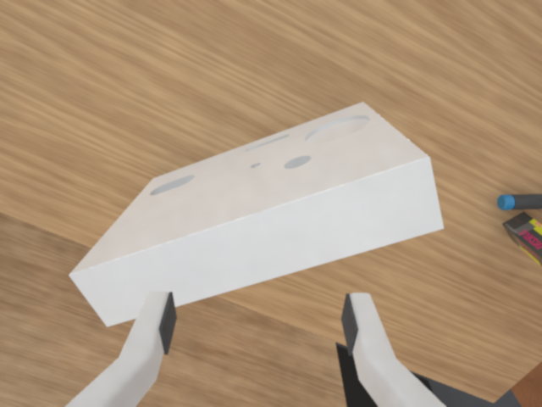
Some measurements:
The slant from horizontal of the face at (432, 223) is 0°.
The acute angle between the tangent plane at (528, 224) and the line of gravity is 0°.
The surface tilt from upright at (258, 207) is 0°.
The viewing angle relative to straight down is 25°.
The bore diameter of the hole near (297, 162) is 19 millimetres.
